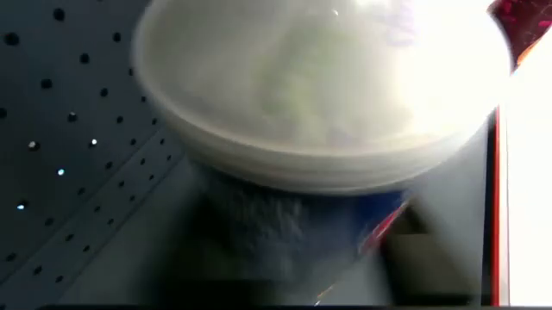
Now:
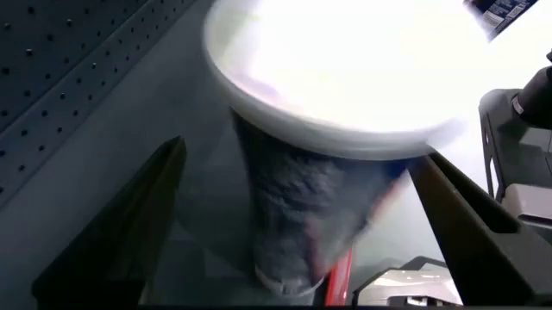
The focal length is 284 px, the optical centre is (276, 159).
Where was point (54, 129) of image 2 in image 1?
[147, 178]
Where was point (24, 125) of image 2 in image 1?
[122, 177]
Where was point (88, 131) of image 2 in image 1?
[179, 181]
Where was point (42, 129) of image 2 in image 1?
[137, 180]
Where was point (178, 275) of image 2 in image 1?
out of view
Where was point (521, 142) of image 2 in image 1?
out of view
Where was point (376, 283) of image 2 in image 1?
out of view
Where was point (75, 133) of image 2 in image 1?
[165, 182]
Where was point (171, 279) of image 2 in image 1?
out of view
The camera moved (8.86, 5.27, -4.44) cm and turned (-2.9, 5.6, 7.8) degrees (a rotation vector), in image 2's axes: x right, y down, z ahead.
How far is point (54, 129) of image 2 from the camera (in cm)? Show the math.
Same point in image 1: (147, 178)
Lens distortion: small
Corrected for the turn = (147, 178) rotated by (2.9, -5.6, -7.8) degrees = (116, 184)
Shift in x = 116 − 54 = 62 px
Pixels from centre = 116 − 276 = -160 px
Depth = (focal length × move right − pixels from centre × move ahead) ÷ shift = (284 × 8.86 − (-160) × (-4.44)) ÷ 62 = (2516.24 − 710.4) ÷ 62 = 1805.84 ÷ 62 = 29.1 cm
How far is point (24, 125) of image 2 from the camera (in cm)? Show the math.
Same point in image 1: (122, 177)
Lens distortion: small
Corrected for the turn = (122, 177) rotated by (2.9, -5.6, -7.8) degrees = (88, 187)
Shift in x = 88 − 24 = 64 px
Pixels from centre = 88 − 276 = -188 px
Depth = (focal length × move right − pixels from centre × move ahead) ÷ shift = (284 × 8.86 − (-188) × (-4.44)) ÷ 64 = (2516.24 − 834.72) ÷ 64 = 1681.52 ÷ 64 = 26.3 cm
